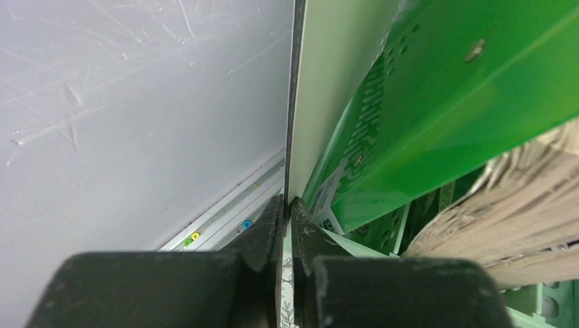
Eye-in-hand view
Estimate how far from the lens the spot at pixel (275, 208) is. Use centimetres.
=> ~12.4 centimetres
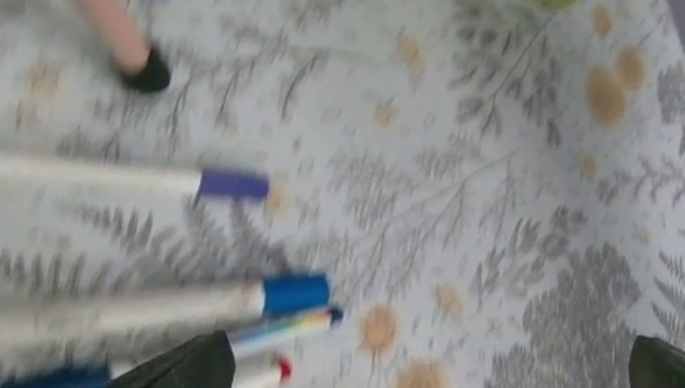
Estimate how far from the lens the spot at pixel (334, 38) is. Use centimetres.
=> ~35.5 centimetres
